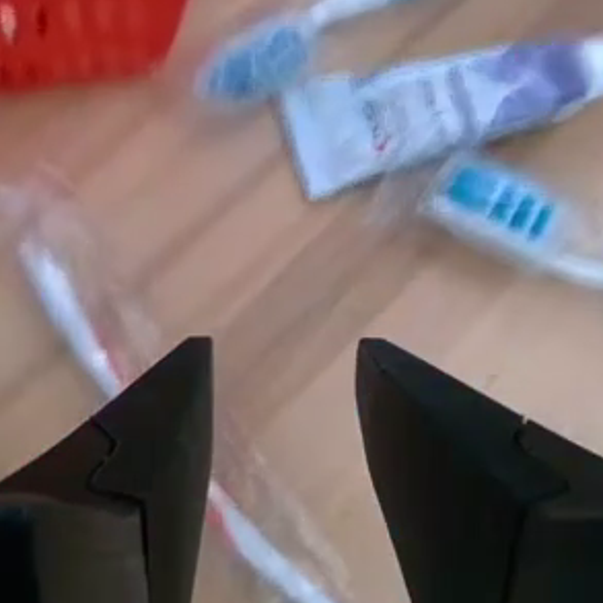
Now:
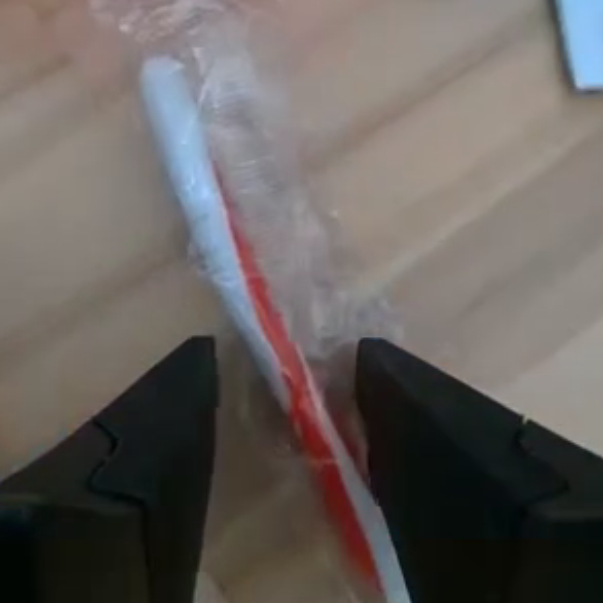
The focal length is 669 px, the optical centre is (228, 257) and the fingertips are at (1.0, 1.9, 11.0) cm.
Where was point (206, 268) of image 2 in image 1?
[83, 357]
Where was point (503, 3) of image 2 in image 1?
[257, 150]
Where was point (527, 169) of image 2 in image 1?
[287, 258]
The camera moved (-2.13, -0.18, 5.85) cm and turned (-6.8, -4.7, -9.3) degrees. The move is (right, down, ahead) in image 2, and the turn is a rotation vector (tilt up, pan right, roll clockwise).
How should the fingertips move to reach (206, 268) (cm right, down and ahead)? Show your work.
Same point in image 1: (83, 357)
Lens distortion: small
Corrected for the turn = (83, 357) rotated by (6.8, 4.7, 9.3) degrees = (133, 257)
Disparity in x = 133 - 206 = -73 px
Pixels from centre = 133 - 228 = -95 px
Depth = (focal length · move right - pixels from centre · move ahead) / disparity = (669 · (-2.13) - (-95) · 5.85) / (-73) = (-1424.97 - (-555.75)) / (-73) = -869.22 / (-73) = 11.9 cm
Right of the camera = (x - centre x) · depth / focal length = (206 - 228) · 11.9 / 669 = -0.4 cm
Down from the camera = (y - centre y) · depth / focal length = (268 - 257) · 11.9 / 669 = 0.2 cm
From the fingertips = (right, down, depth) - fingertips = (-0.4, 0.2, 11.9) - (1.0, 1.9, 11.0) = (-1.4, -1.7, 0.9) cm
Between the fingers? maybe
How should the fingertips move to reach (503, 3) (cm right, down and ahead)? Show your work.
Same point in image 1: (257, 150)
Lens distortion: small
Corrected for the turn = (257, 150) rotated by (6.8, 4.7, 9.3) degrees = (338, 77)
Disparity in x = 338 - 503 = -165 px
Pixels from centre = 338 - 228 = 110 px
Depth = (focal length · move right - pixels from centre · move ahead) / disparity = (669 · (-2.13) - 110 · 5.85) / (-165) = (-1424.97 - 643.5) / (-165) = -2068.47 / (-165) = 12.5 cm
Right of the camera = (x - centre x) · depth / focal length = (503 - 228) · 12.5 / 669 = 5.1 cm
Down from the camera = (y - centre y) · depth / focal length = (3 - 257) · 12.5 / 669 = -4.7 cm
From the fingertips = (right, down, depth) - fingertips = (5.1, -4.7, 12.5) - (1.0, 1.9, 11.0) = (4.1, -6.6, 1.5) cm
Between the fingers? no
